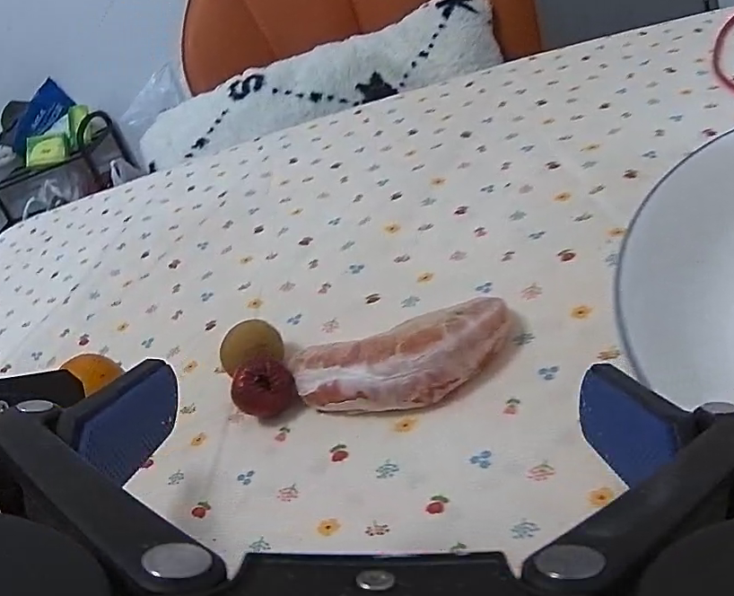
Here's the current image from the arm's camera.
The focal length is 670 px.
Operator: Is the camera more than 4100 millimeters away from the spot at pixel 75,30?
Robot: no
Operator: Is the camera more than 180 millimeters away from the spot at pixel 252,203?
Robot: yes
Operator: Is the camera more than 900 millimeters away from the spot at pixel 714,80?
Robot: no
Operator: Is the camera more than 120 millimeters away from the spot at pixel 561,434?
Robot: yes
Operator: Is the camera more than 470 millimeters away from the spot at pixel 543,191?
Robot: no
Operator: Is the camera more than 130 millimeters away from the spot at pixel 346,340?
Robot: yes
